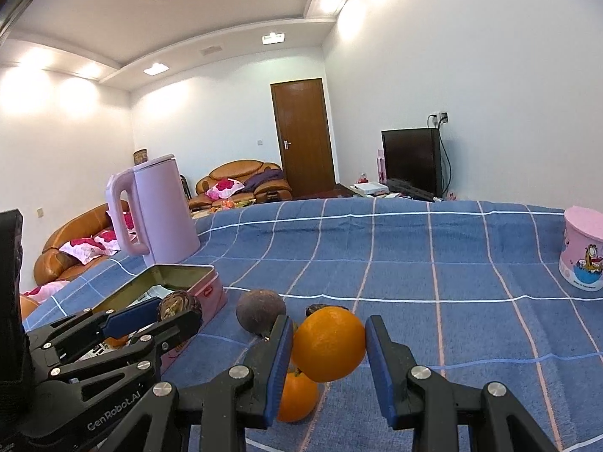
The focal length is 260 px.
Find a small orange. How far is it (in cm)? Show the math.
Location: (329, 343)
Endpoints: (304, 319), (354, 369)
Size in pixels = √((354 − 304)² + (369 − 319)²) = 71 px
True size ≈ 3.3 cm
Distance from the camera = focal length × true size / size in pixels = 260 × 3.3 / 71 = 12.1 cm
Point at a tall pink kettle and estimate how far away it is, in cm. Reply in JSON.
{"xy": [162, 222], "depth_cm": 42.9}
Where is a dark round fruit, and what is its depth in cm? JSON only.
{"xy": [259, 308], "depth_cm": 23.3}
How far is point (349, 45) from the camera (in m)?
2.40
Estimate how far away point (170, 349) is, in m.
0.13
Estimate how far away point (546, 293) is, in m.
0.23
